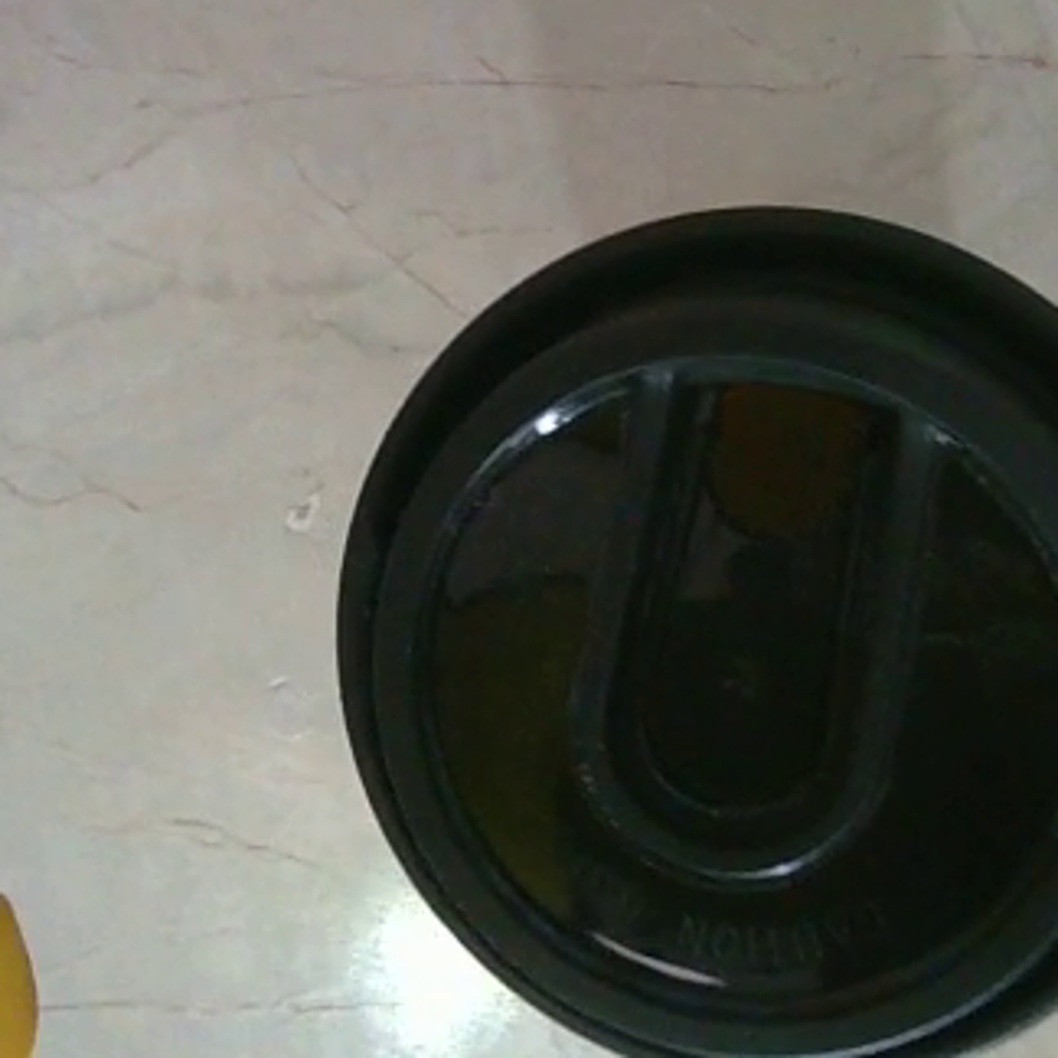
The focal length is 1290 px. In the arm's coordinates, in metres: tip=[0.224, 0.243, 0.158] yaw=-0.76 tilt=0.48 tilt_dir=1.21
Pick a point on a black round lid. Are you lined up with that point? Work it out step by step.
Black round lid: pixel (785, 641)
Where the gripper would land: (668, 859)
Gap right in the image ≈ 0.010 m
Gap up in the image ≈ 0.020 m
Image right, in the arm's axes = (cos(yaw), sin(yaw)) = (cos(-0.76), sin(-0.76)) = (0.725, -0.689)
Image up, in the arm's axes = (-sin(yaw), cos(yaw)) = (0.689, 0.725)
Move = gap right × image right + gap up × image up = 0.010 × (0.725, -0.689) + 0.020 × (0.689, 0.725) = (0.021, 0.008) m
Goal = tip + move = (0.224, 0.243) + (0.021, 0.008) = (0.245, 0.251) m
Length of the move = √(0.021² + 0.008²) = 0.022 m
Lined up (within 0.02 m)? 0.022 ≥ 0.02, so no
